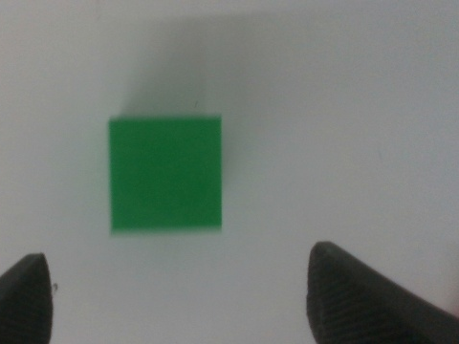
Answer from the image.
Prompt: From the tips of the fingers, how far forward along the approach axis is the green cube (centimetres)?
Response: 7cm.

